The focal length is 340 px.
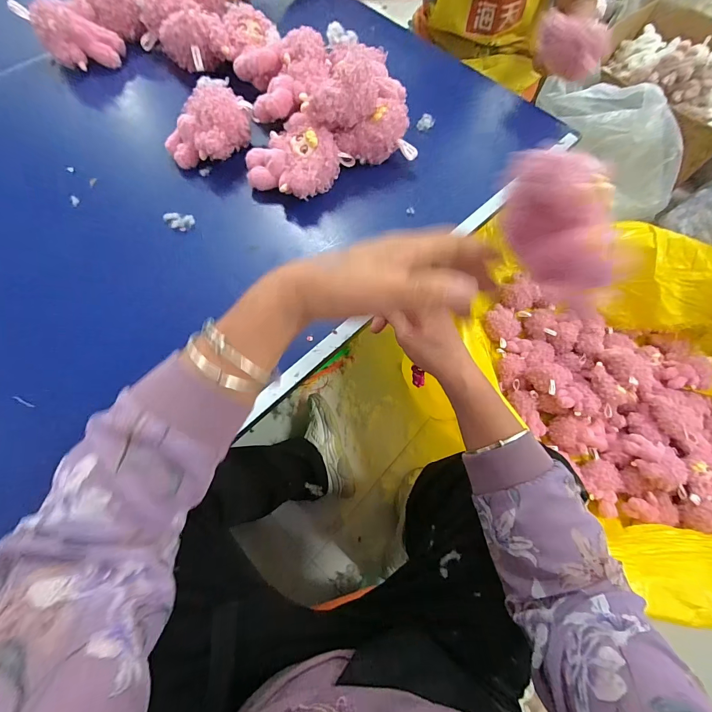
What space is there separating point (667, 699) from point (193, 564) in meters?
0.56

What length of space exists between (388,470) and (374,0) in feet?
6.59

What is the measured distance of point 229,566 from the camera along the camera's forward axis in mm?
557

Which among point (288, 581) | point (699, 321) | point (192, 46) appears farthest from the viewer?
point (699, 321)

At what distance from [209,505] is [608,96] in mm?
1392

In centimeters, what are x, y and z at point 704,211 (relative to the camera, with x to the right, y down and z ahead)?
(98.1, -40.6, 96.0)

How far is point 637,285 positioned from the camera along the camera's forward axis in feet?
3.00

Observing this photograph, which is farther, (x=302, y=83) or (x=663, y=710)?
(x=302, y=83)

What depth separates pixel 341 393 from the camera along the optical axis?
3.081 feet

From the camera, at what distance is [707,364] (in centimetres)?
89.0

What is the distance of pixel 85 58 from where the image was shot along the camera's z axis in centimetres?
56.7

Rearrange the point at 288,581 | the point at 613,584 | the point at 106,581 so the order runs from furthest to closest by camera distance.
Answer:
the point at 288,581
the point at 613,584
the point at 106,581

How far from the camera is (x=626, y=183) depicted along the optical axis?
973mm

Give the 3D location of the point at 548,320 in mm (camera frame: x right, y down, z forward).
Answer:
(547, -101, 970)

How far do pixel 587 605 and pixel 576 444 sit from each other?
68.5cm

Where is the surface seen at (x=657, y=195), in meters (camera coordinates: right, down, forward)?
(0.878, -0.468, 0.992)

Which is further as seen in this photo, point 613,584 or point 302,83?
point 302,83

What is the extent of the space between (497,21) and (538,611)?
104.9 cm

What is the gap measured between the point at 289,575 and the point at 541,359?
0.83 metres

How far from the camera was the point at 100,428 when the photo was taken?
0.22 m

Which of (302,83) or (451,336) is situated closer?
(451,336)

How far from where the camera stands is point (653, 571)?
0.60 meters

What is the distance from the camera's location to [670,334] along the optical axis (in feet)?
3.01
